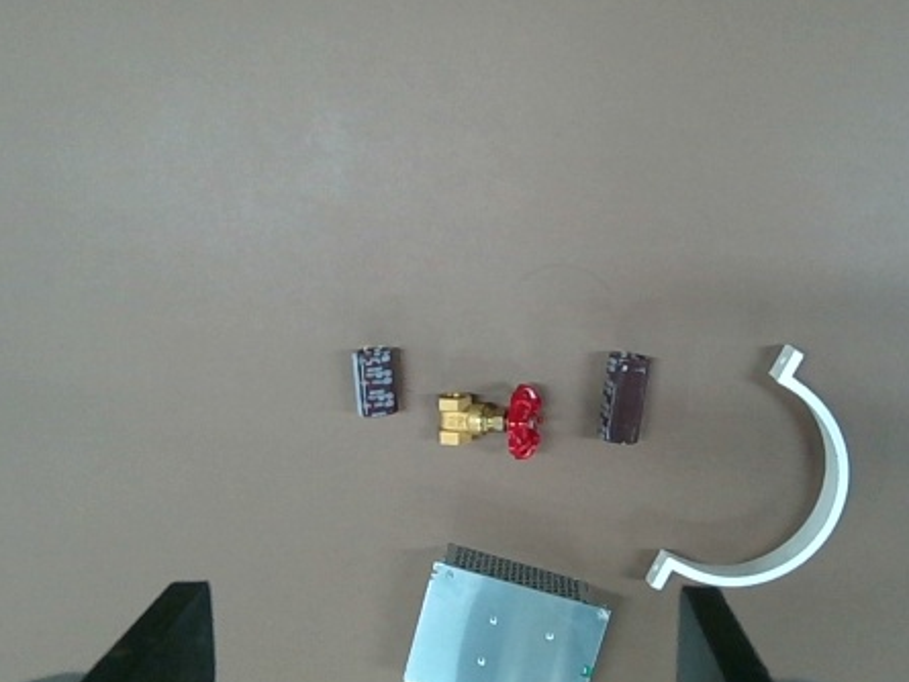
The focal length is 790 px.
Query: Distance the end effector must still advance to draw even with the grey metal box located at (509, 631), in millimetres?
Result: About 383mm along the axis.
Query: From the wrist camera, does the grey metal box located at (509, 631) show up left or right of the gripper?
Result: Should be right.
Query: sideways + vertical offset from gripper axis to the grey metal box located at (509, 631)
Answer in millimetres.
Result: It's 20mm to the right and 188mm down.
